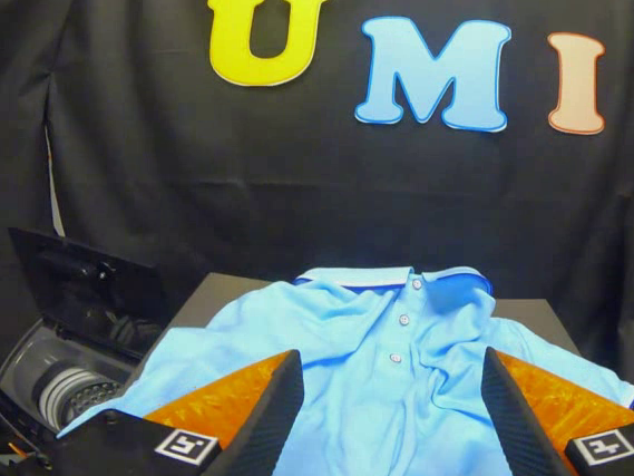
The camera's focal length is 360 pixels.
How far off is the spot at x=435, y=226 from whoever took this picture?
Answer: Close to 33.4 in.
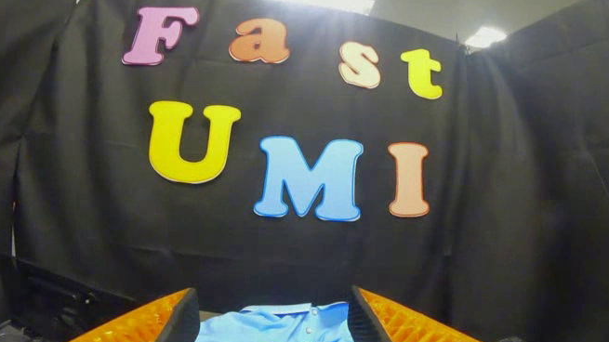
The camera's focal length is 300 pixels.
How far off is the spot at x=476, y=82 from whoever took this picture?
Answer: Close to 42.5 in.
